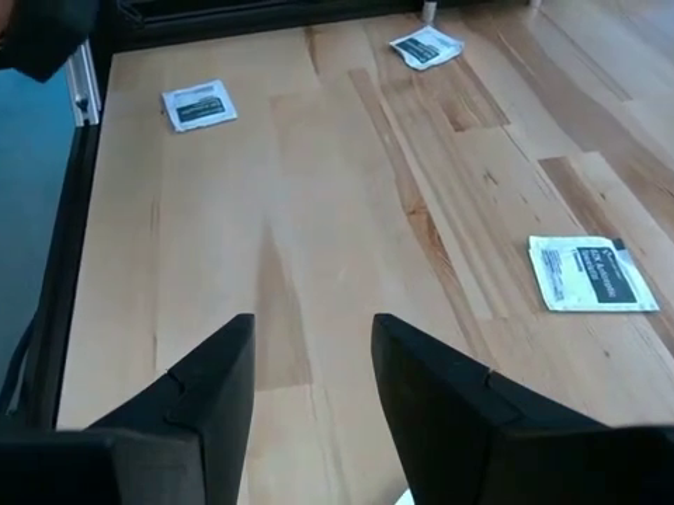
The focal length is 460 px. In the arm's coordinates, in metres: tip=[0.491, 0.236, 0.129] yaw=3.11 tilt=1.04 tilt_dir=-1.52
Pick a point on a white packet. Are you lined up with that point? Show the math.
White packet: at (591, 281)
Going straight down, the gripper lands at: (339, 464)
Gap right in the image ~ 0.148 m
Gap up in the image ~ 0.092 m
Image right, in the arm's axes = (cos(yaw), sin(yaw)) = (cos(3.11), sin(3.11)) = (-1.000, 0.032)
Image up, in the arm's axes = (-sin(yaw), cos(yaw)) = (-0.032, -1.000)
Move = gap right * image right + gap up * image up = 0.148 * (-1.000, 0.032) + 0.092 * (-0.032, -1.000) = (-0.151, -0.087) m
Goal = tip + move = (0.491, 0.236) + (-0.151, -0.087) = (0.340, 0.149) m
Distance to move = sqrt((-0.151)**2 + (-0.087)**2) = 0.174 m
Lined up (within 0.02 m)? 0.174 >= 0.02, so no
